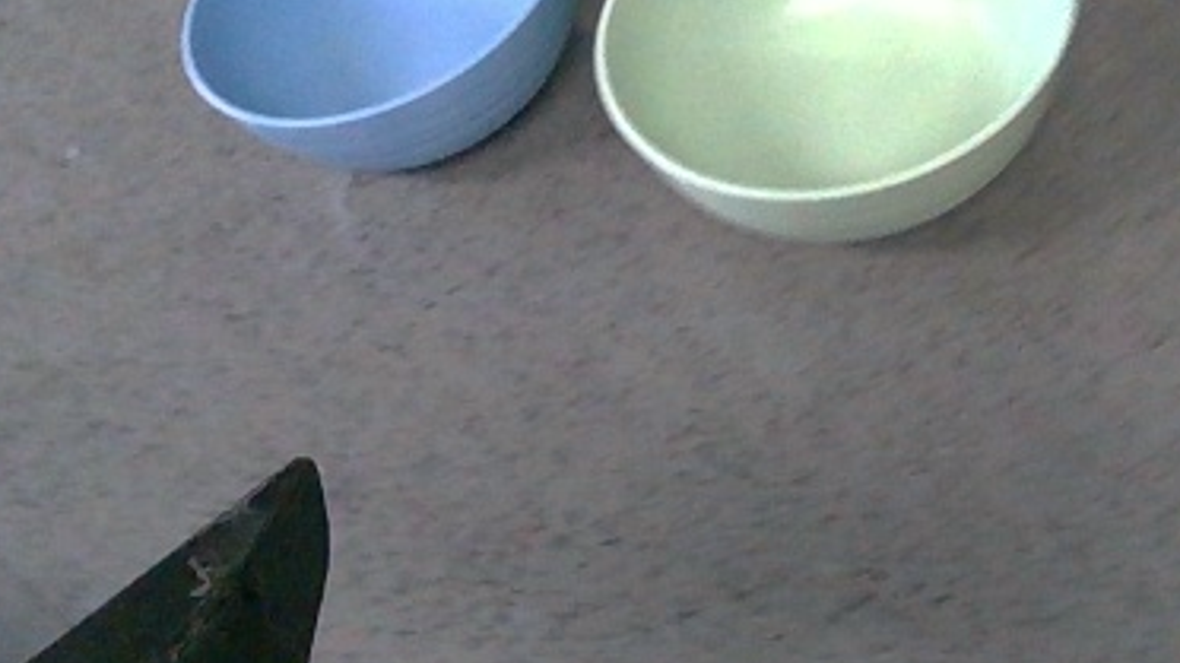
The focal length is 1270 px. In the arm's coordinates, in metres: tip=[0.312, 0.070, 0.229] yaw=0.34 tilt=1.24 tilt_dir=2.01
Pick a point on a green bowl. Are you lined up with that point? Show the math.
Green bowl: pixel (832, 39)
Going straight down, the gripper lands: below the picture
Offset right in the picture ≈ -0.021 m
Offset up in the picture ≈ 0.252 m
Picture right, in the arm's axes = (cos(yaw), sin(yaw)) = (cos(0.34), sin(0.34)) = (0.943, 0.333)
Picture up, in the arm's axes = (-sin(yaw), cos(yaw)) = (-0.333, 0.943)
Move = offset right · picture right + offset up · picture up = -0.021 · (0.943, 0.333) + 0.252 · (-0.333, 0.943) = (-0.104, 0.231) m
Target = tip + move = (0.312, 0.070) + (-0.104, 0.231) = (0.208, 0.301) m
Distance to move = √((-0.104)² + 0.231²) = 0.253 m
Lined up (within 0.02 m)? 0.253 ≥ 0.02, so no
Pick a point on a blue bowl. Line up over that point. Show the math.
Blue bowl: pixel (382, 20)
Going straight down, the gripper lands: below the picture
Offset right in the picture ≈ -0.179 m
Offset up in the picture ≈ 0.295 m
Picture right, in the arm's axes = (cos(yaw), sin(yaw)) = (cos(0.34), sin(0.34)) = (0.943, 0.333)
Picture up, in the arm's axes = (-sin(yaw), cos(yaw)) = (-0.333, 0.943)
Move = offset right · picture right + offset up · picture up = -0.179 · (0.943, 0.333) + 0.295 · (-0.333, 0.943) = (-0.267, 0.219) m
Target = tip + move = (0.312, 0.070) + (-0.267, 0.219) = (0.045, 0.289) m
Distance to move = √((-0.267)² + 0.219²) = 0.345 m
Lined up already (within 0.02 m)? 0.345 ≥ 0.02, so no
